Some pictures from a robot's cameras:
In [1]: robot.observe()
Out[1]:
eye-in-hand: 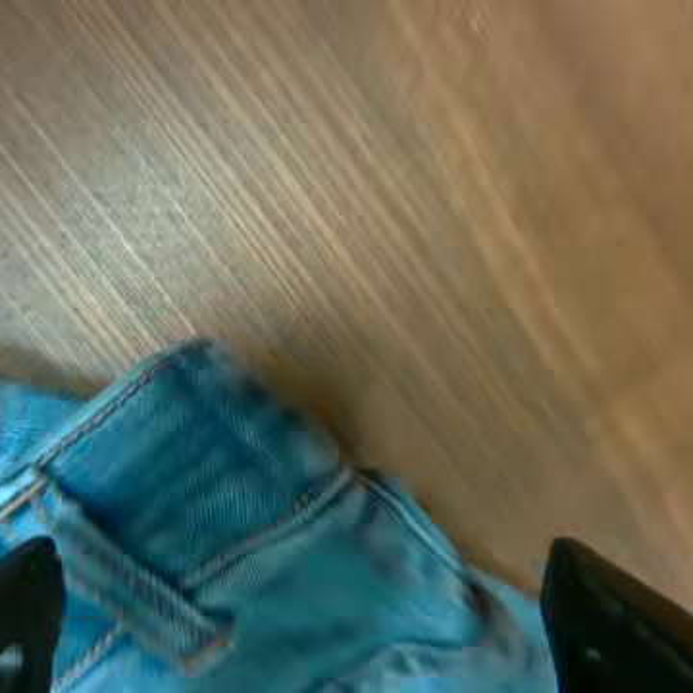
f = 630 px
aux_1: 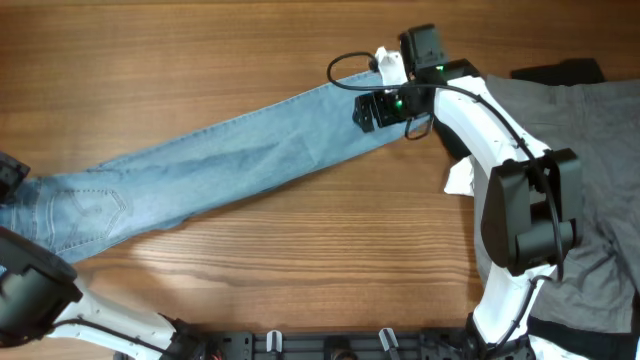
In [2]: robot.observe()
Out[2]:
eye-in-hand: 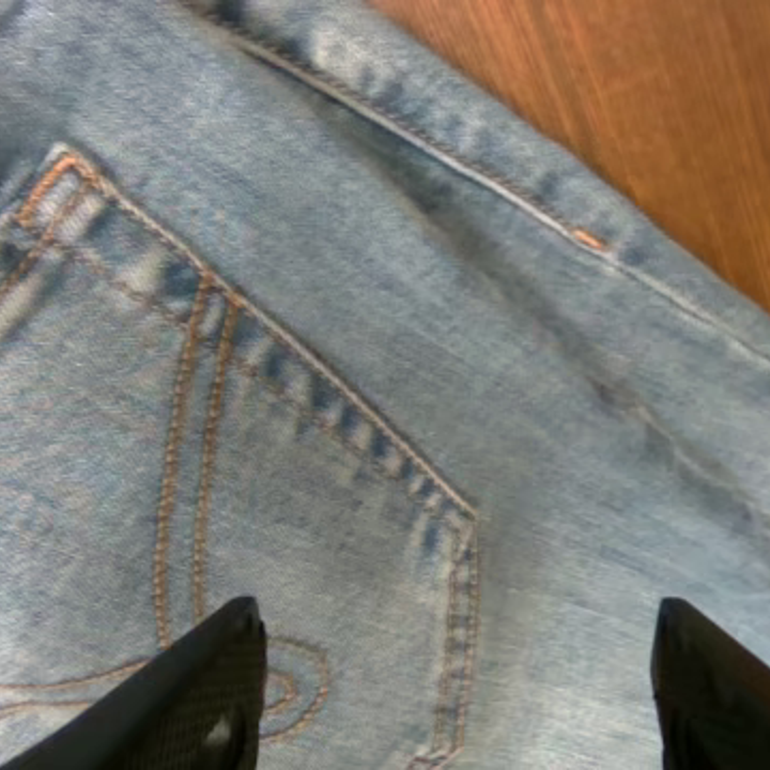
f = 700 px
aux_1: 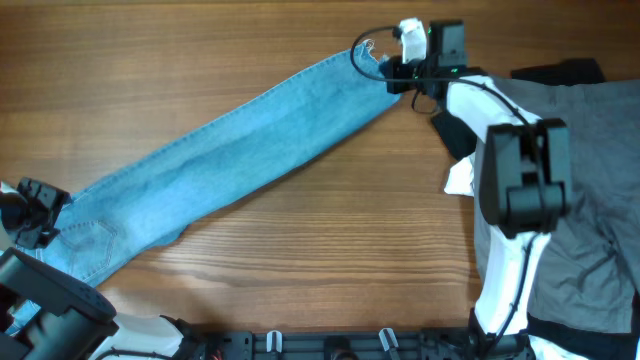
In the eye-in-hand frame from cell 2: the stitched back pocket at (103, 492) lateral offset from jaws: 63 mm left
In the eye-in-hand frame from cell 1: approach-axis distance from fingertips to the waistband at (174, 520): 51 mm
